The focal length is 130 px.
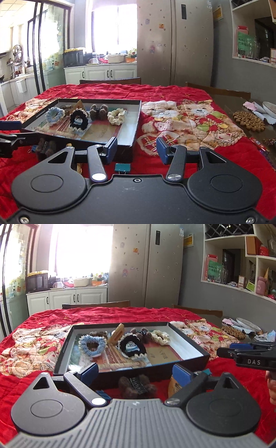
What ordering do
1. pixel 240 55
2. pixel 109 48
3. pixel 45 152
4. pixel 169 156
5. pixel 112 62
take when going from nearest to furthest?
1. pixel 169 156
2. pixel 45 152
3. pixel 240 55
4. pixel 112 62
5. pixel 109 48

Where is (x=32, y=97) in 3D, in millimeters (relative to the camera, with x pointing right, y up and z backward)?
(-2287, 247, -2121)

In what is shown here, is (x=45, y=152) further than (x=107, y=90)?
No

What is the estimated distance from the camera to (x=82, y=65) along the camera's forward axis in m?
1.93

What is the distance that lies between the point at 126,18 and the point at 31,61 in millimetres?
2776

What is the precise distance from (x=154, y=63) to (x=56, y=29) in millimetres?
1978

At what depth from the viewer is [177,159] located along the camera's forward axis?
7.4 cm

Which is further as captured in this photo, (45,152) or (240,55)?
(240,55)

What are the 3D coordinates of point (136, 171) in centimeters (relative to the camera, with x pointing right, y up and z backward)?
(-0.2, -10.9, -20.2)

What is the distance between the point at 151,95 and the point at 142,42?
3.405 ft

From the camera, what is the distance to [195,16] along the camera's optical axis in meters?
1.09

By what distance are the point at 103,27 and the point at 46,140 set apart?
2.47 meters

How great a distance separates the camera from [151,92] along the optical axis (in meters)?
0.59

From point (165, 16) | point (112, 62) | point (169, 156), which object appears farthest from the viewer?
point (112, 62)

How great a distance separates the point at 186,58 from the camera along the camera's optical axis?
1.32 meters

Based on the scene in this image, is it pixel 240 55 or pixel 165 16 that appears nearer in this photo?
pixel 240 55

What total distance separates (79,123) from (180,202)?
317 mm

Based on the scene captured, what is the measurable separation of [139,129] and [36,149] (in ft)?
0.82

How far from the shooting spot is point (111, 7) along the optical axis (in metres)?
1.83

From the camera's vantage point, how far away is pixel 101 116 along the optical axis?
0.35 m

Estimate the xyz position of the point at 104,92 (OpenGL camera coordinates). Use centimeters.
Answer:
(-15.3, 7.4, -58.5)

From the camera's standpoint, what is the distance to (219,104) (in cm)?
49.6

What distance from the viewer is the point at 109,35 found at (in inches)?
82.54
